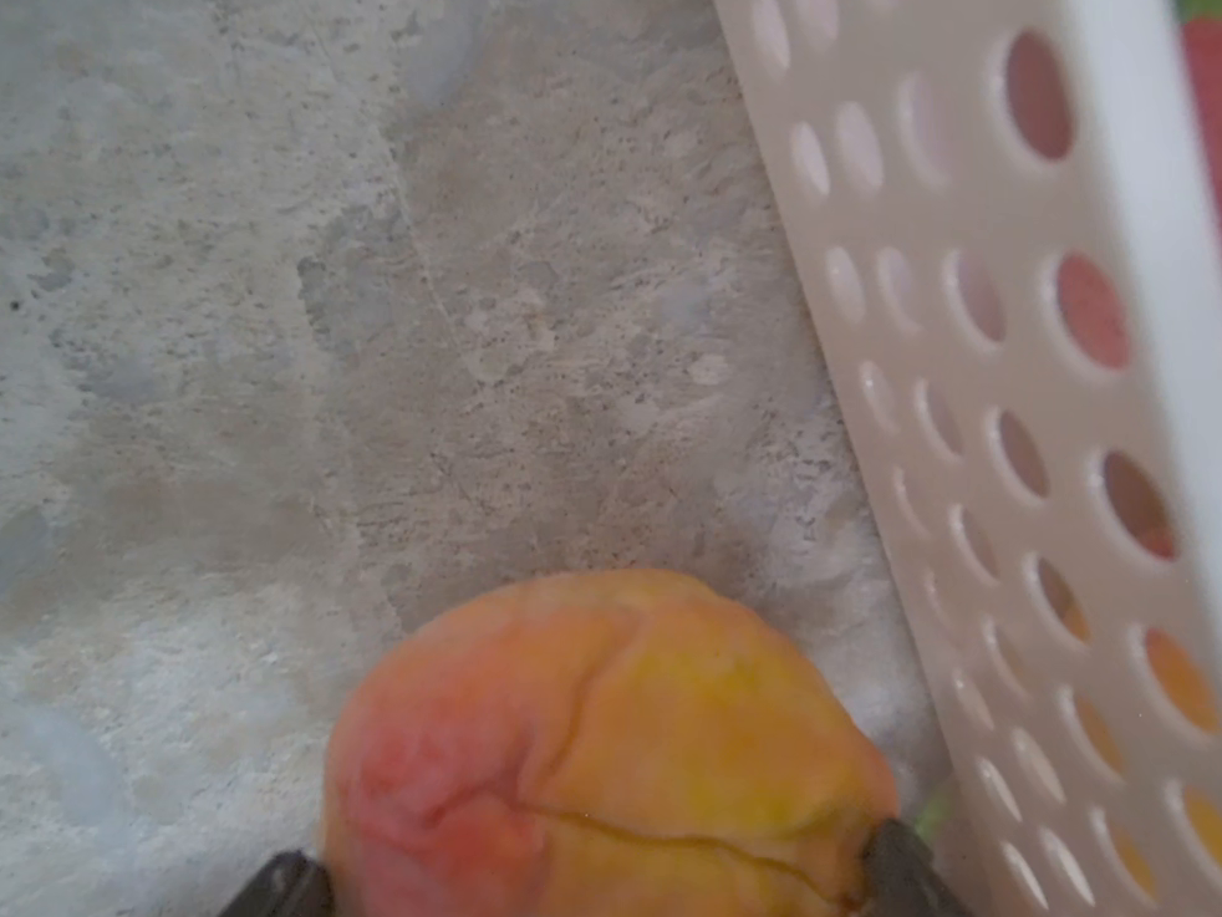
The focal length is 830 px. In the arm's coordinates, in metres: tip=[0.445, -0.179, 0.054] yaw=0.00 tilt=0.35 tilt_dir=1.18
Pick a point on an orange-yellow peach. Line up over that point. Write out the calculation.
Orange-yellow peach: pixel (604, 721)
Where the gripper would land: (607, 870)
Gap right in the picture ≈ -0.001 m
Gap up in the picture ≈ 0.019 m
Picture right, in the arm's axes = (cos(yaw), sin(yaw)) = (cos(0.00), sin(0.00)) = (1.000, 0.000)
Picture up, in the arm's axes = (-sin(yaw), cos(yaw)) = (0.000, 1.000)
Move = gap right × picture right + gap up × picture up = -0.001 × (1.000, 0.000) + 0.019 × (0.000, 1.000) = (-0.001, 0.019) m
Target = tip + move = (0.445, -0.179) + (-0.001, 0.019) = (0.444, -0.160) m
Length of the move = √((-0.001)² + 0.019²) = 0.019 m
Already lined up (within 0.02 m)? 0.019 < 0.02, so yes
